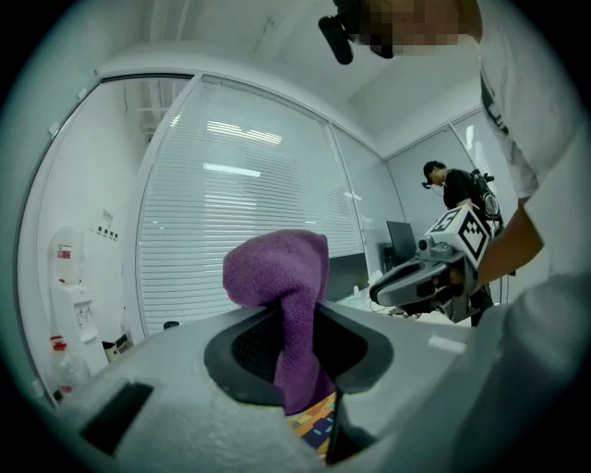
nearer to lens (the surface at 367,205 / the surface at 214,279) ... the surface at 214,279
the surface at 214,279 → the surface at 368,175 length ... 165 cm
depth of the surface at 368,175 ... 136 cm
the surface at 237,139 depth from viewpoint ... 65 cm
